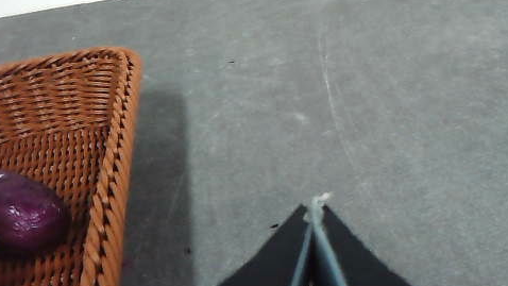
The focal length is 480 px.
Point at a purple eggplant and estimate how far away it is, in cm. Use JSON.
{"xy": [12, 212], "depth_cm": 25.3}
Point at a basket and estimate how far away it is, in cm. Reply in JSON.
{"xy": [66, 145], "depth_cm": 36.6}
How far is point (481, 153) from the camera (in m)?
0.34
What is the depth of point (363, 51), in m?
0.48
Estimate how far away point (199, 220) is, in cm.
30.3
